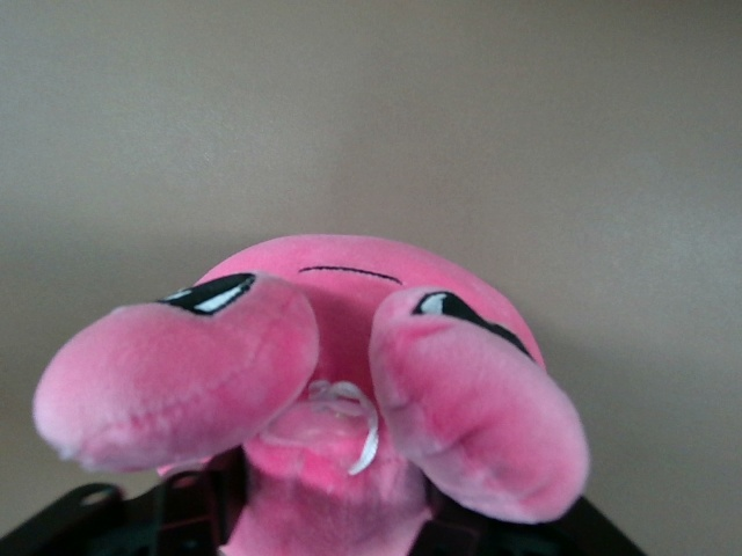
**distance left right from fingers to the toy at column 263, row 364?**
1.9 centimetres left

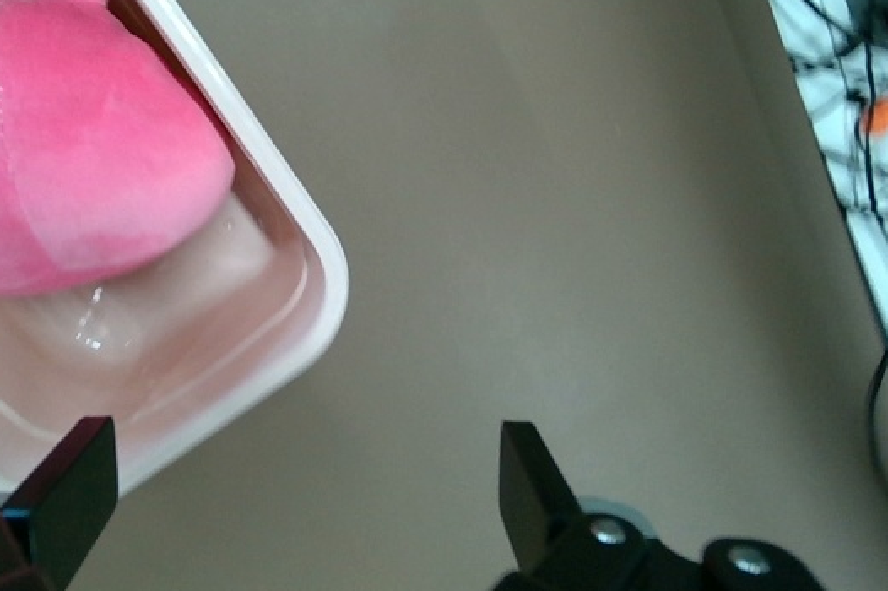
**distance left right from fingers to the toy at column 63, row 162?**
13.4 centimetres left

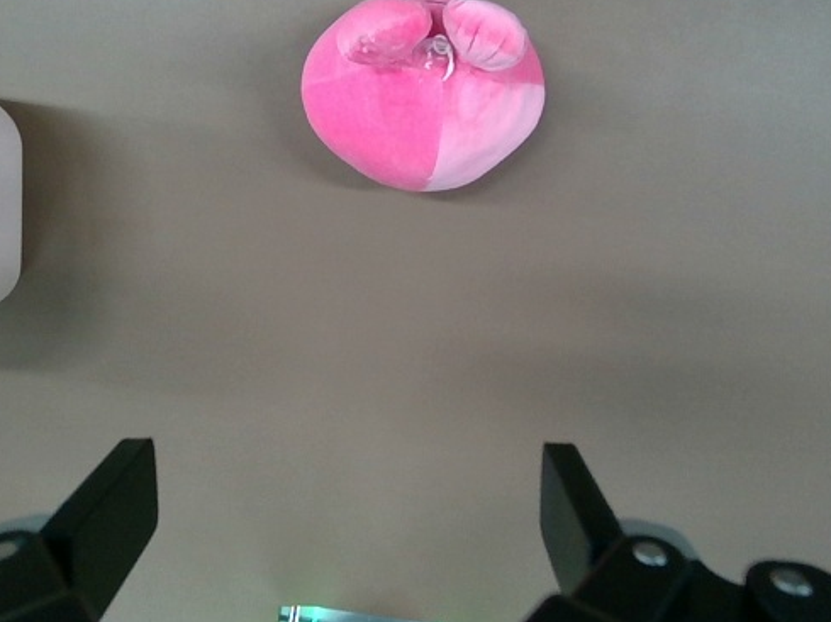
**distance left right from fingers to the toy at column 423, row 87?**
2.9 centimetres right

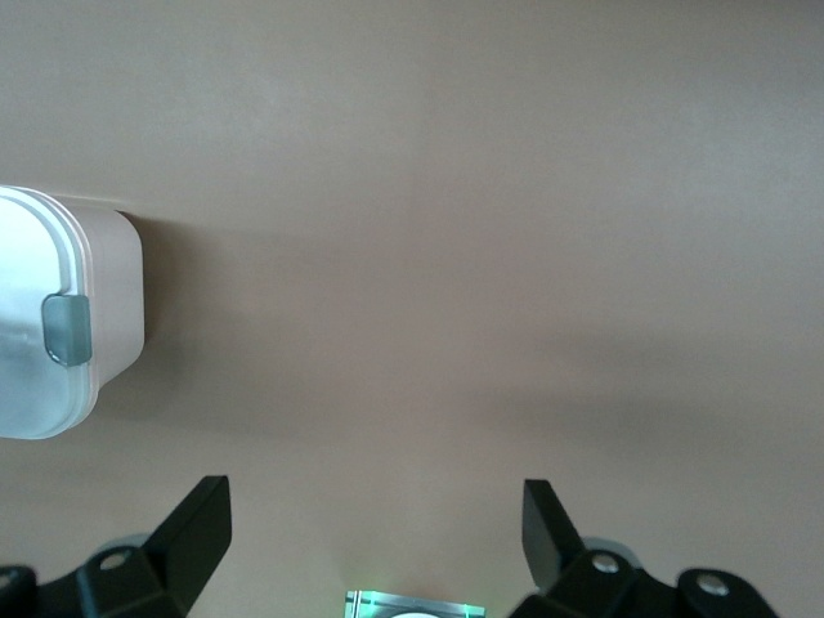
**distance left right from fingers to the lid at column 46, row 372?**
32.8 centimetres left

